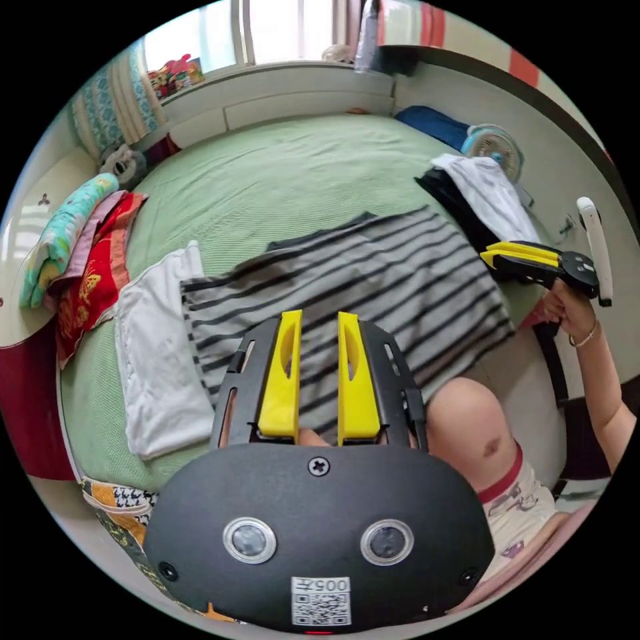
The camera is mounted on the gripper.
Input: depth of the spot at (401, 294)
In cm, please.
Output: 30.5
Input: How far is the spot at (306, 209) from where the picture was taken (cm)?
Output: 37.4
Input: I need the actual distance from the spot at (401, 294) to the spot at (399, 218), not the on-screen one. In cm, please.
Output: 20.2
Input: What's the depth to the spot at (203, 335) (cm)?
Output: 25.5
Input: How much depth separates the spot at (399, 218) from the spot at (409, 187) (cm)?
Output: 5.6
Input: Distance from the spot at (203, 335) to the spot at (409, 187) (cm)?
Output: 62.7
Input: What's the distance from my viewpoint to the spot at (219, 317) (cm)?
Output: 27.0
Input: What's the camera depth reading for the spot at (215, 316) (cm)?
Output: 26.8
